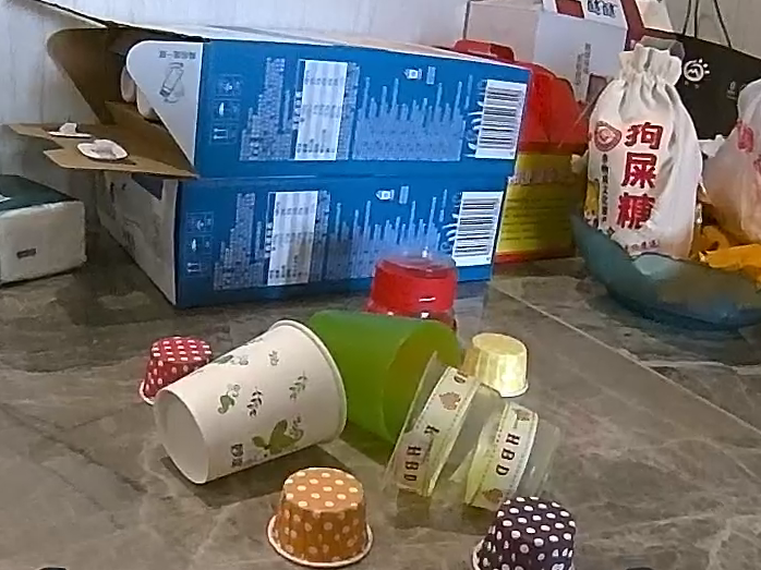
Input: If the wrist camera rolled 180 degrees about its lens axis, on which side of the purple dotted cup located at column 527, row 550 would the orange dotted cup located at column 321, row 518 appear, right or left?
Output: right
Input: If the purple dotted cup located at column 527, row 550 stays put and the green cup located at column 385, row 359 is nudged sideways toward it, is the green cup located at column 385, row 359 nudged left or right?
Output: right
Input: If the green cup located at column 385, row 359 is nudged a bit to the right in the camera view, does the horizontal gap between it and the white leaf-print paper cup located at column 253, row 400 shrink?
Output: no
